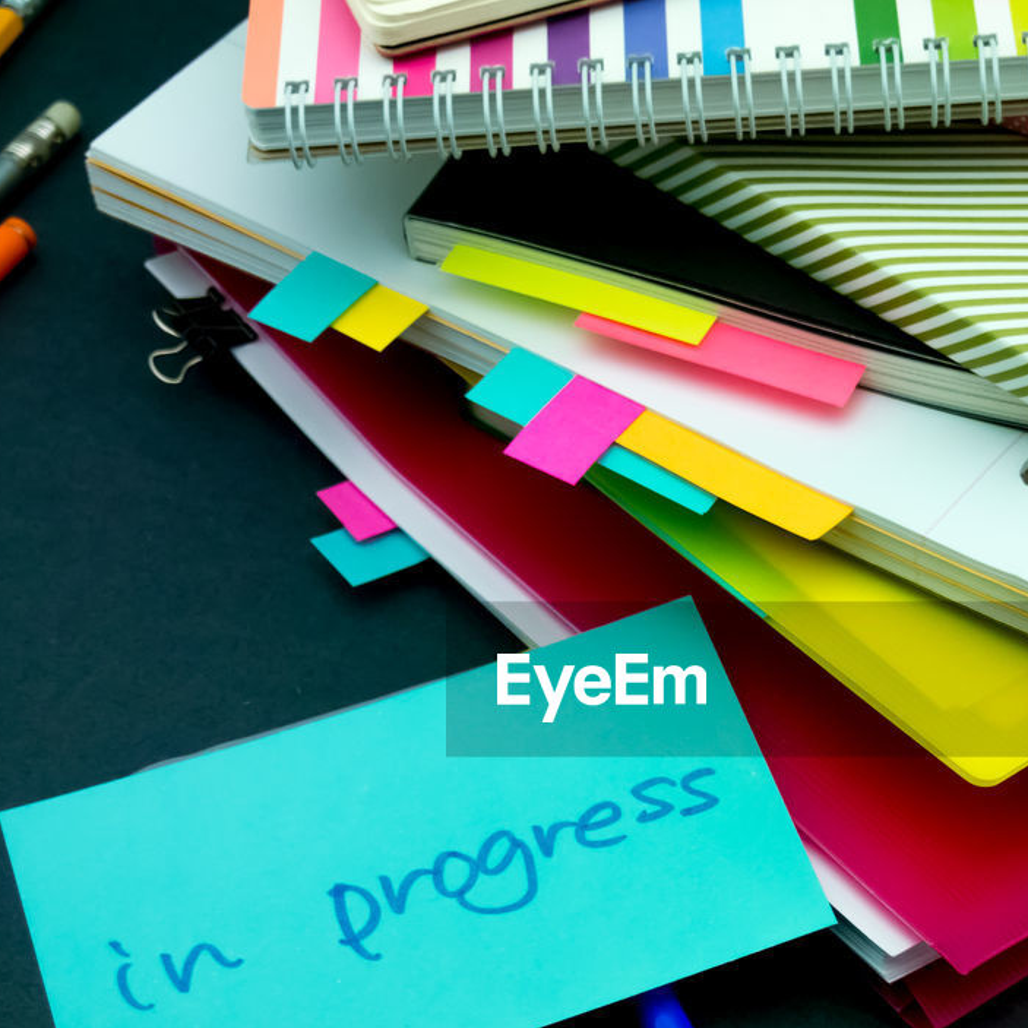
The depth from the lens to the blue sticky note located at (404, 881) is 0.44 m.
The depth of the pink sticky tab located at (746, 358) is 0.46 m.
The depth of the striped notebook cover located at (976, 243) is 0.45 m.
